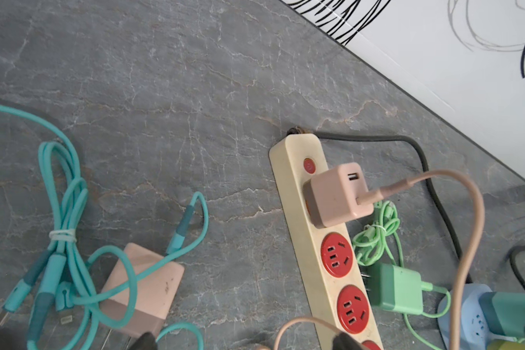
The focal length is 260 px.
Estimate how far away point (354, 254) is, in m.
0.27
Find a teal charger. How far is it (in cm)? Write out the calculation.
Location: (509, 309)
Opposite edges: (511, 336), (513, 293)
Span in the image = √((513 - 511)² + (336 - 293)²) = 43 px
Actual span ≈ 4.6 cm
Distance from the camera = focal length × actual span / span in the image = 260 × 4.6 / 43 = 27.8 cm
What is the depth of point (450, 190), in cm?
41.5
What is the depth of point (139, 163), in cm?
20.6
